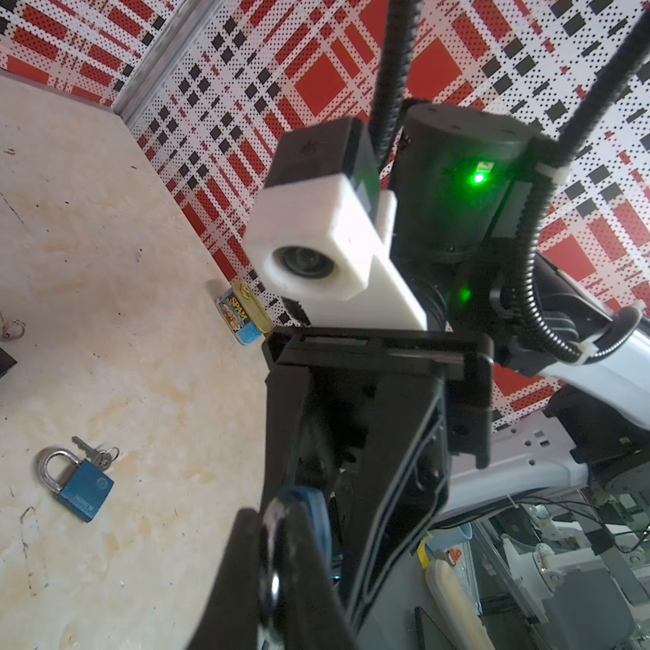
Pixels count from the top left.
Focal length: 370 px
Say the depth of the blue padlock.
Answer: 31.3 cm.
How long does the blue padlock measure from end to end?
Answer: 6.3 cm.
